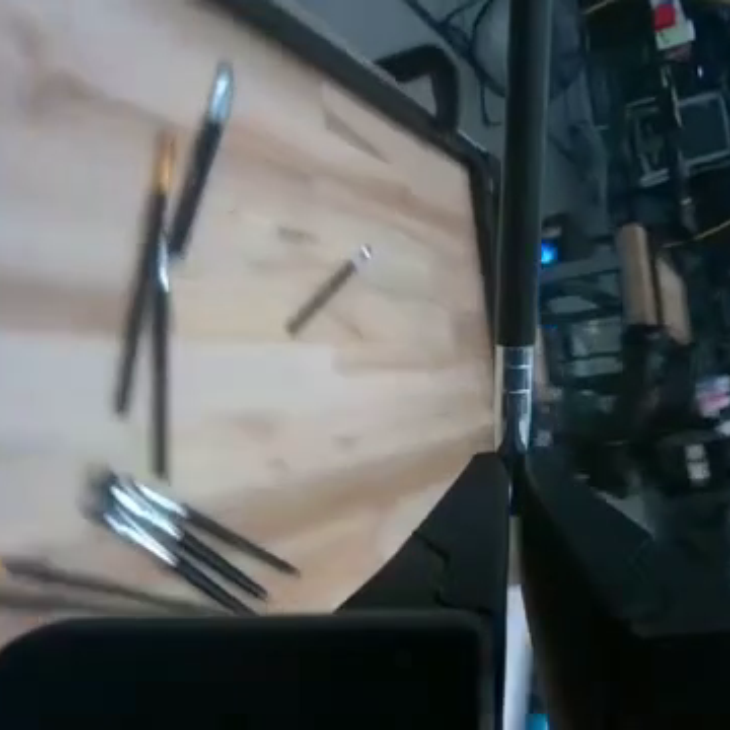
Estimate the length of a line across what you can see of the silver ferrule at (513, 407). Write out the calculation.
Actual span ≈ 1.6 cm
Edge pixels: (512, 448), (515, 347)
Apparent span = √((515 − 512)² + (448 − 347)²) = 101 px
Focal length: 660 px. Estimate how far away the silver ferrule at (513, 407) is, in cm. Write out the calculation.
Distance from the camera = focal length × actual span ÷ apparent span = 660 × 1.6 ÷ 101 = 10.5 cm
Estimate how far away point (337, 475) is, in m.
0.486
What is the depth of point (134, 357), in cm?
34.3
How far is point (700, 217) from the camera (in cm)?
399.6
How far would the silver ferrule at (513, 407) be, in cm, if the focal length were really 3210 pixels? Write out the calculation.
Distance from the camera = focal length × actual span ÷ apparent span = 3210 × 1.6 ÷ 101 = 50.9 cm
